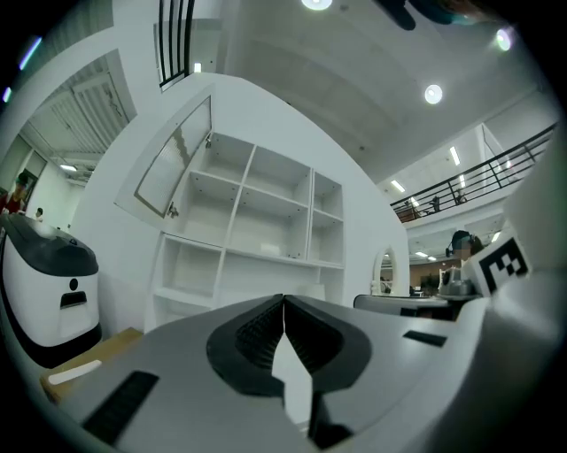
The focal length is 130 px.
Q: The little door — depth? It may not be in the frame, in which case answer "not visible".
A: About 39.7 centimetres.
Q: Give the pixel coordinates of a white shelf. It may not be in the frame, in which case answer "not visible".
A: (257, 212)
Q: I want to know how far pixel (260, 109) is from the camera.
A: About 123.1 centimetres from the camera.
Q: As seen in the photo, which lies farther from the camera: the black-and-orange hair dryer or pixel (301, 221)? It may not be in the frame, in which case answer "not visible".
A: not visible
